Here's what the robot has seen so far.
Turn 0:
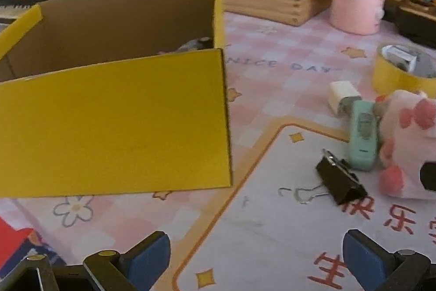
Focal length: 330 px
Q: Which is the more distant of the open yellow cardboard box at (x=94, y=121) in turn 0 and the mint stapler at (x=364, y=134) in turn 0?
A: I think the mint stapler.
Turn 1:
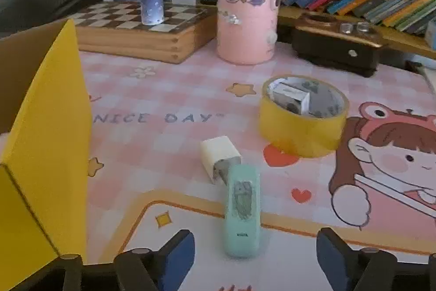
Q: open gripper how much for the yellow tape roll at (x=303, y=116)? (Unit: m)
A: About 0.083 m.
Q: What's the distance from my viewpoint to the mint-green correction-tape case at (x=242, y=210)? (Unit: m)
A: It's about 0.227 m away.
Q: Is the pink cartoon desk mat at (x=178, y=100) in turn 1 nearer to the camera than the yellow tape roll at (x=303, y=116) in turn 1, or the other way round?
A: The closer one is the yellow tape roll.
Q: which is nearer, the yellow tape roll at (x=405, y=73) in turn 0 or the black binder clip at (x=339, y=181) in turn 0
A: The closer one is the black binder clip.
